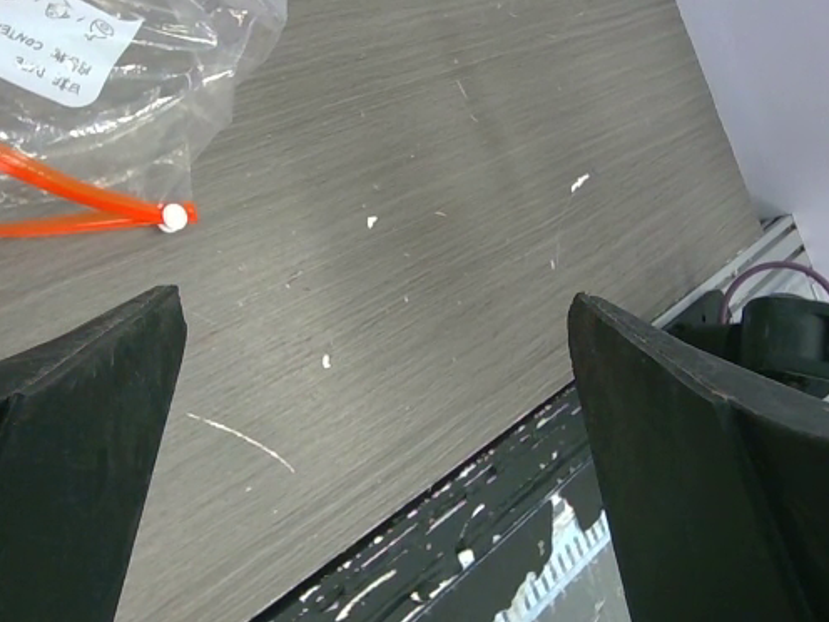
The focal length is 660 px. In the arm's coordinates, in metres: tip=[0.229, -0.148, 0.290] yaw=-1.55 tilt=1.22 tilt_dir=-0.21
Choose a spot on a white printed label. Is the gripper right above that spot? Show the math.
White printed label: pixel (22, 30)
Spot straight below the gripper: (128, 366)
Offset right in the picture ≈ -0.080 m
Offset up in the picture ≈ 0.138 m
Picture right, in the arm's axes = (cos(yaw), sin(yaw)) = (cos(-1.55), sin(-1.55)) = (0.021, -1.000)
Picture up, in the arm's axes = (-sin(yaw), cos(yaw)) = (1.000, 0.021)
Move = offset right × picture right + offset up × picture up = -0.080 × (0.021, -1.000) + 0.138 × (1.000, 0.021) = (0.136, 0.083) m
Target = tip + move = (0.229, -0.148) + (0.136, 0.083) = (0.365, -0.065) m
Distance to move = √(0.136² + 0.083²) = 0.159 m
Lined up (within 0.02 m)? 0.159 ≥ 0.02, so no
